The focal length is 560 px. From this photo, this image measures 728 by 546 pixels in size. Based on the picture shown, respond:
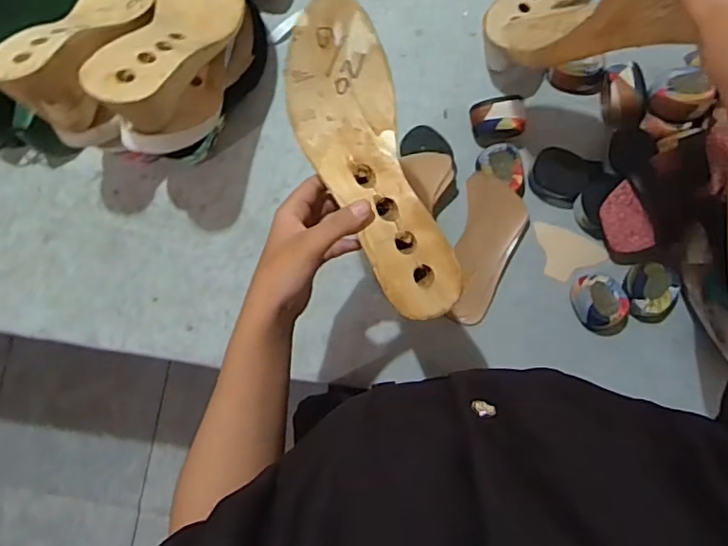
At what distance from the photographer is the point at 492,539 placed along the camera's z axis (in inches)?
9.64

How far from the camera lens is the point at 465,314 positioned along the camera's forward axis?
0.62 meters

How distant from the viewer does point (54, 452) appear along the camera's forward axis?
1.36 meters

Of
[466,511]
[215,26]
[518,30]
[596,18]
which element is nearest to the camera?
[466,511]

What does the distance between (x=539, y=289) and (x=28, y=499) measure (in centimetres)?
127.7

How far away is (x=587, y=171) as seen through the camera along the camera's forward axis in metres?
0.60

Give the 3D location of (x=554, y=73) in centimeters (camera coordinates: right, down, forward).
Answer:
(22.7, -23.9, 66.1)

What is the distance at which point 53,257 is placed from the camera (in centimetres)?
67.8

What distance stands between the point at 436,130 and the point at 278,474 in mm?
468

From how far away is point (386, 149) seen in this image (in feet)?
1.42

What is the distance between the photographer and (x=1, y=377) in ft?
4.49

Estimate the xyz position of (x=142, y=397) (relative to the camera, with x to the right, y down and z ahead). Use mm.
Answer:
(-553, 312, 1424)

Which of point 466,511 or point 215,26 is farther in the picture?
point 215,26

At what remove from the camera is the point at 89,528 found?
1294 mm

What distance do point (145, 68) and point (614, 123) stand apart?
50.0 centimetres

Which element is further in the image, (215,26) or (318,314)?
(318,314)

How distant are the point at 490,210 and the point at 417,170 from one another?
0.09 metres

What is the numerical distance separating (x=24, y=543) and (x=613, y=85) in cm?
150.0

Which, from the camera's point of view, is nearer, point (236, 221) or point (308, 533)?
point (308, 533)

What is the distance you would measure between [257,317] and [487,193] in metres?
0.32

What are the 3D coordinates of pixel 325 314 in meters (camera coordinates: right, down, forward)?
(-0.043, 0.047, 0.636)

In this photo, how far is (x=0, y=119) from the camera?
2.045 feet

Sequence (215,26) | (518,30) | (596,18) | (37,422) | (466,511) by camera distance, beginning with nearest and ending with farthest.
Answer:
(466,511) < (596,18) < (518,30) < (215,26) < (37,422)
